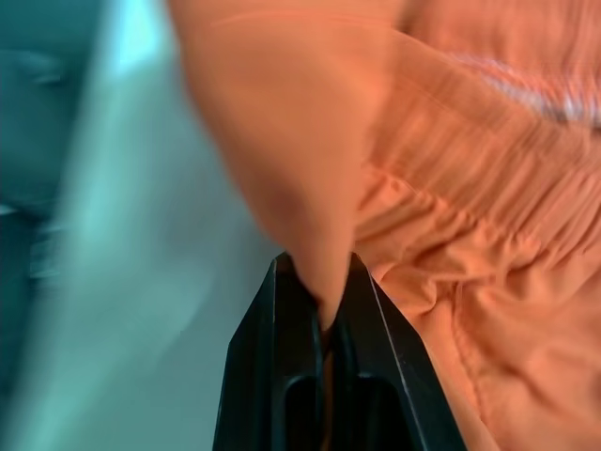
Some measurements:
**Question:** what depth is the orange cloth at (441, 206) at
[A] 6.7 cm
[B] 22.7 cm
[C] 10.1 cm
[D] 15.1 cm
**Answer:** C

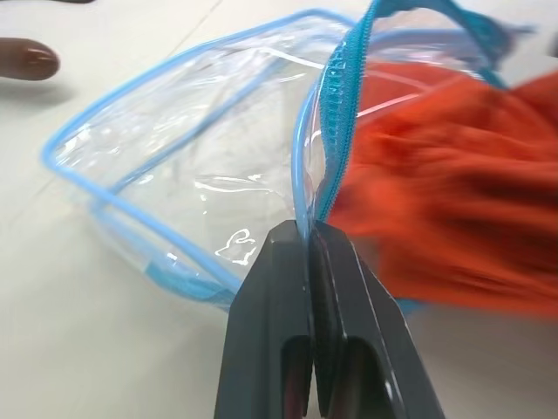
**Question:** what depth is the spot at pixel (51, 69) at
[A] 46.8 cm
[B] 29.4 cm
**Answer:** B

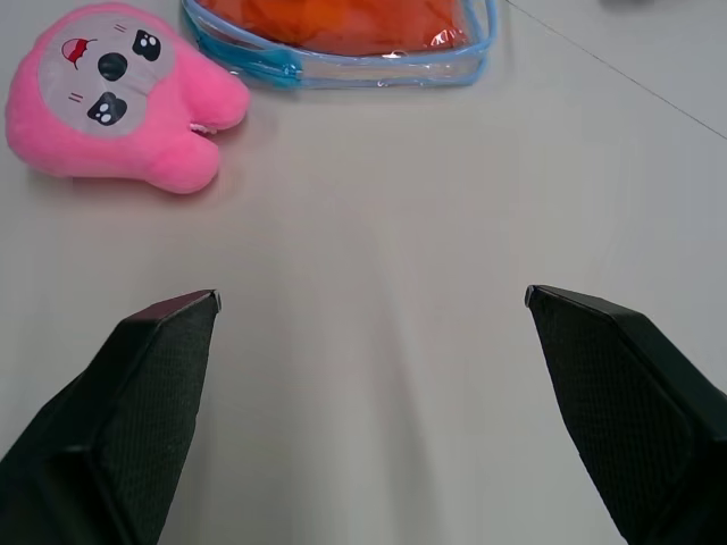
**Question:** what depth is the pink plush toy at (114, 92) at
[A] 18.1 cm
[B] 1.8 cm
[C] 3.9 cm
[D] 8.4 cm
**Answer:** A

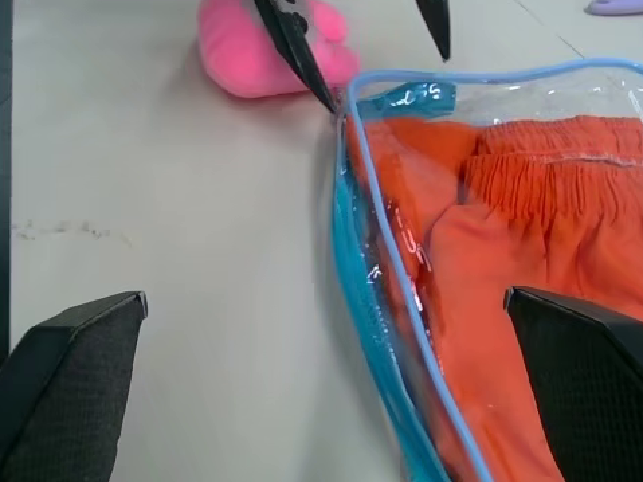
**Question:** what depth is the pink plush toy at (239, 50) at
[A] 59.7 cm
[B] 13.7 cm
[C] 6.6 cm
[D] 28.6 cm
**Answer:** D

